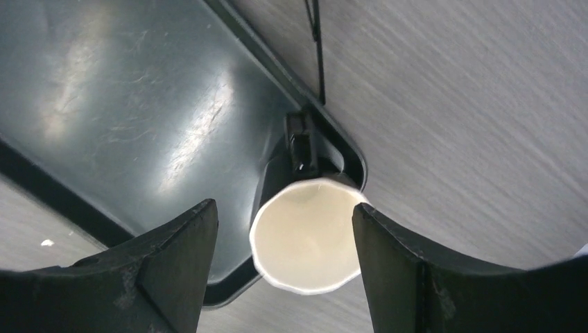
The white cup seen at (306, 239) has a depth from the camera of 0.21 m.
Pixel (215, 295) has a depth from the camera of 0.32 m.
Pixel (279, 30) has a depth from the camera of 0.25 m.
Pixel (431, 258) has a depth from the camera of 0.08 m.
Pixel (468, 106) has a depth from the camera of 0.29 m.
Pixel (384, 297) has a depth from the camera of 0.10 m.
